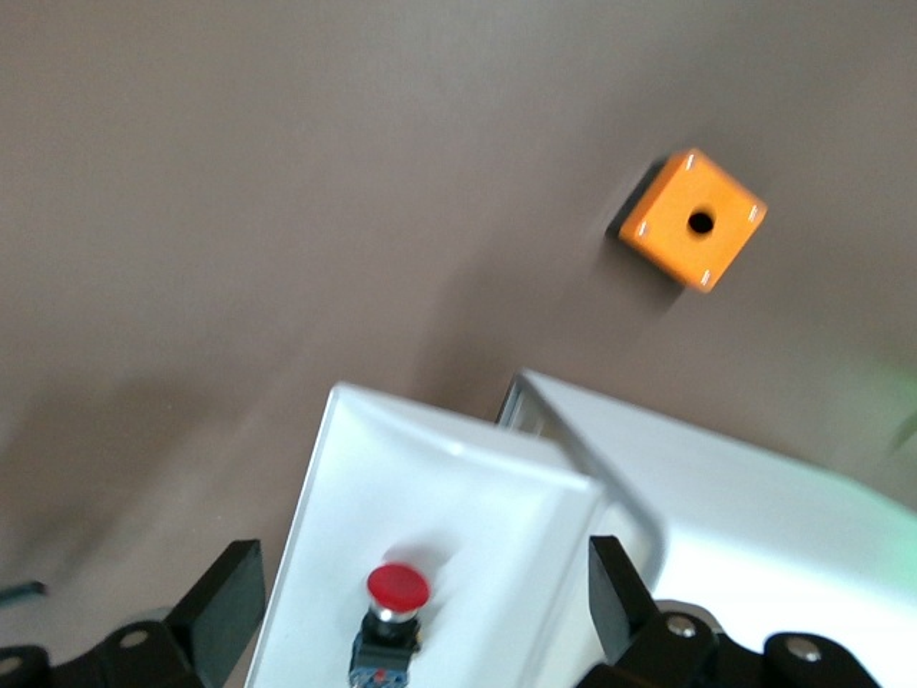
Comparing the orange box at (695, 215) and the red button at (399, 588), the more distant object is the orange box.
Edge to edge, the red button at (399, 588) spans 4 centimeters.
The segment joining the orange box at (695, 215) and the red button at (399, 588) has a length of 33 centimeters.
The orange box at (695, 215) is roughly 8 centimeters across.
